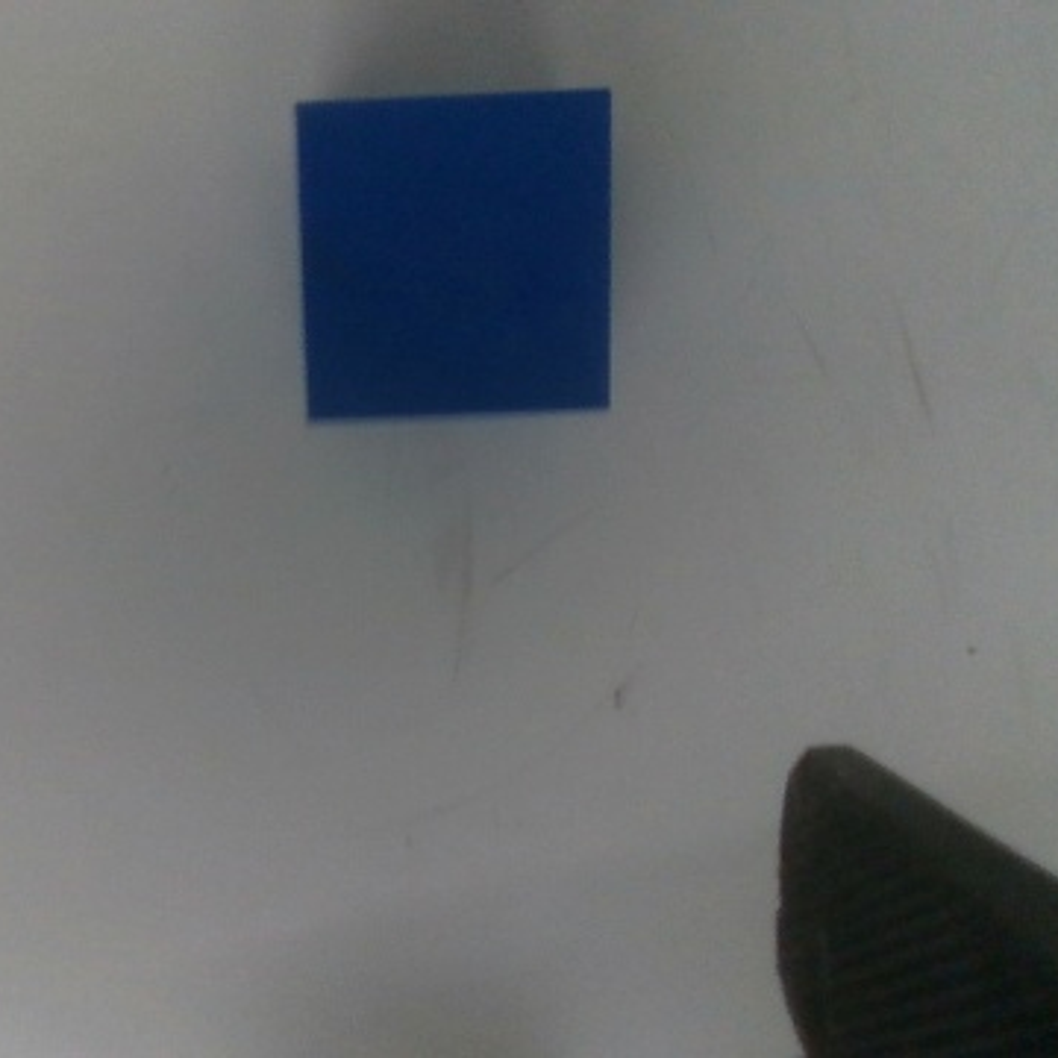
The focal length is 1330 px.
the blue cube at x=451, y=180 camera depth = 0.20 m
width (the blue cube at x=451, y=180) = 0.05 m
